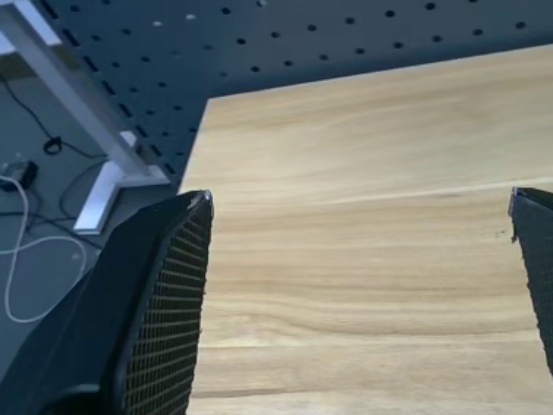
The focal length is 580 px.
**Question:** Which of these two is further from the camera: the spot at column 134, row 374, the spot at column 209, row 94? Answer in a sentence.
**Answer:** The spot at column 209, row 94 is farther.

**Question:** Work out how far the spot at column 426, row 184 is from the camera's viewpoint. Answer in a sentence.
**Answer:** I'd say 316mm.

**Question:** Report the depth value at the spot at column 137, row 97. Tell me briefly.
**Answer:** About 472mm.

